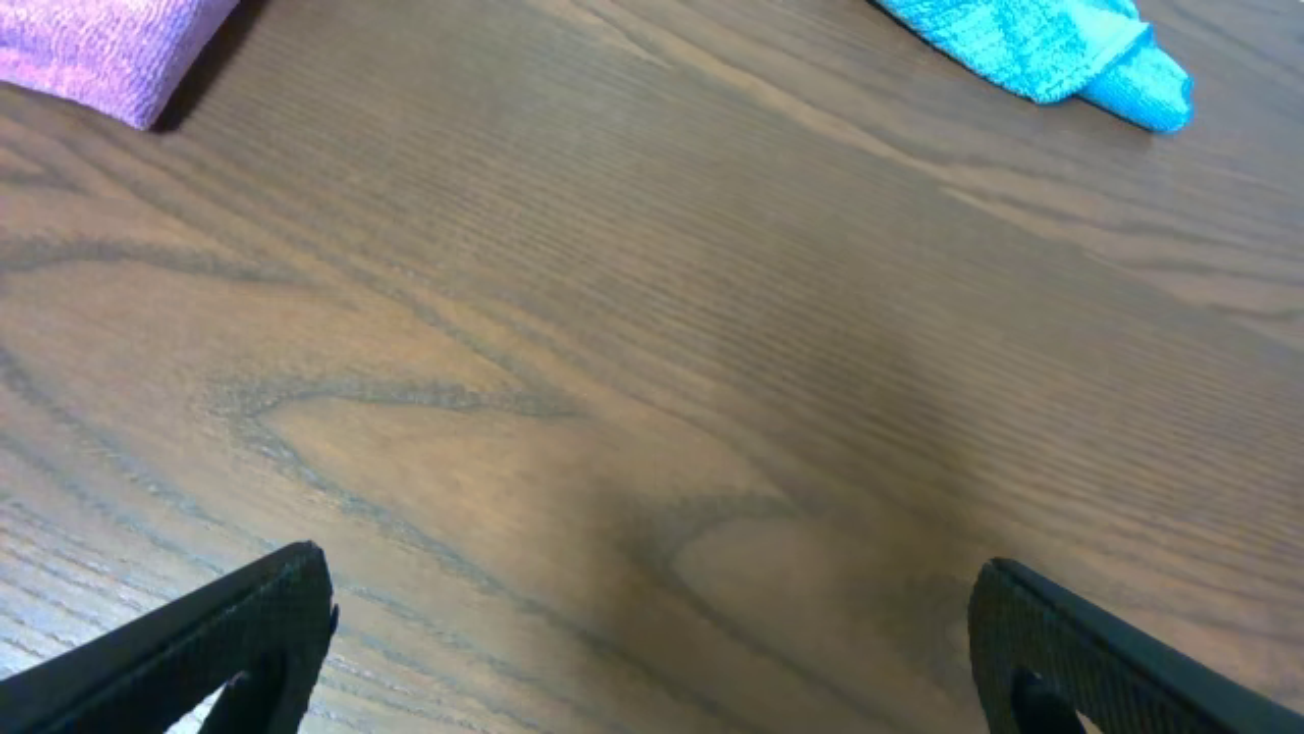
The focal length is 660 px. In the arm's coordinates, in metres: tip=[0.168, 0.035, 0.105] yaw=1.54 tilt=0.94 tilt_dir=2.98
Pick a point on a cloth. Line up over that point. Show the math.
Cloth: at (96, 51)
Where the gripper would land: (577, 666)
Error right in the image ≈ -0.183 m
Error up in the image ≈ 0.190 m
Image right, in the arm's axes = (cos(yaw), sin(yaw)) = (cos(1.54), sin(1.54)) = (0.031, 1.000)
Image up, in the arm's axes = (-sin(yaw), cos(yaw)) = (-1.000, 0.031)
Move = error right × image right + error up × image up = -0.183 × (0.031, 1.000) + 0.190 × (-1.000, 0.031) = (-0.196, -0.177) m
Target = tip + move = (0.168, 0.035) + (-0.196, -0.177) = (-0.028, -0.142) m
Distance to move = √((-0.196)² + (-0.177)²) = 0.264 m
Lined up already (within 0.02 m)? 0.264 ≥ 0.02, so no
